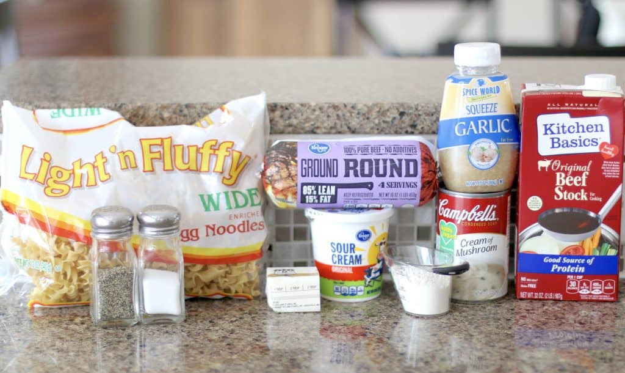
Q: Is the camera more than 300 centimetres away from the can of condensed soup at <476, 241>?
A: nope
Q: Is the camera more than 200 centimetres away from the stick of butter at <293, 289>?
A: nope
Q: Is the camera more than 50 centimetres away from the white bottle cap at <476, 54>?
A: yep
Q: Is the camera more than 200 centimetres away from the glass spice shaker at <113, 268>?
A: nope
Q: Is the camera more than 210 centimetres away from the sour cream container at <348, 251>?
A: nope
